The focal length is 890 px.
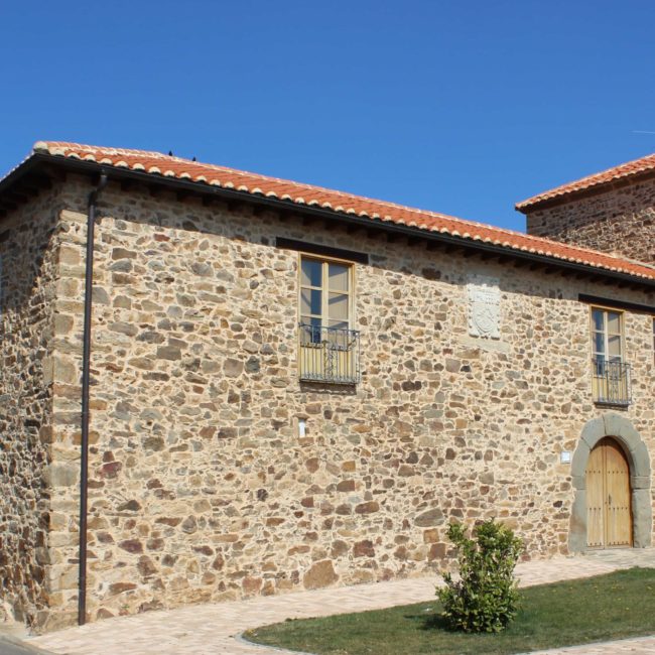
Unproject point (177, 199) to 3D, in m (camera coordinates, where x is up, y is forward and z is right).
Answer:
(1.55, 10.78, -1.81)

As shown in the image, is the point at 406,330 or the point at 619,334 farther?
the point at 619,334

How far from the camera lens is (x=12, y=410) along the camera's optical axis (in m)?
10.7

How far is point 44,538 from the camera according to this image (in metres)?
9.50

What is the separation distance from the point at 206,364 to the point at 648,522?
918 centimetres

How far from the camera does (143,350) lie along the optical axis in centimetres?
1029

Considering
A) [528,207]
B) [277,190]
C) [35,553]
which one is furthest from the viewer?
[528,207]

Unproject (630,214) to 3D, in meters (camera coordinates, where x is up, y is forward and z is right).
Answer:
(2.49, 19.58, 6.65)

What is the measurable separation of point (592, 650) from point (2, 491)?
6963 mm

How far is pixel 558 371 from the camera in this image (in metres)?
14.7

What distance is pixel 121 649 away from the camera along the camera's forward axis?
8.20 metres

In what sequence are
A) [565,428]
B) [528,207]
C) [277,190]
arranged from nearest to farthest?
[277,190]
[565,428]
[528,207]

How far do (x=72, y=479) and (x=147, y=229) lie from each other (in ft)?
9.87

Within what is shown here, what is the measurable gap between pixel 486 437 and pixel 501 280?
2.49 meters

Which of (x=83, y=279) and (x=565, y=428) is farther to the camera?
(x=565, y=428)

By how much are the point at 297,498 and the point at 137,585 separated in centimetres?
238

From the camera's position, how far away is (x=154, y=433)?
33.7ft

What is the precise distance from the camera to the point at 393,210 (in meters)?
14.1

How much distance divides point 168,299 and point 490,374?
17.9 ft

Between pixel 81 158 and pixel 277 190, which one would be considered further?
pixel 277 190

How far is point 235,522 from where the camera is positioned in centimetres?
1077

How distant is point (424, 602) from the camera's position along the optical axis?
10609 millimetres

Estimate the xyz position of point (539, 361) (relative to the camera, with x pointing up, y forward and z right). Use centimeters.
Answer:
(-55, 1441, 343)
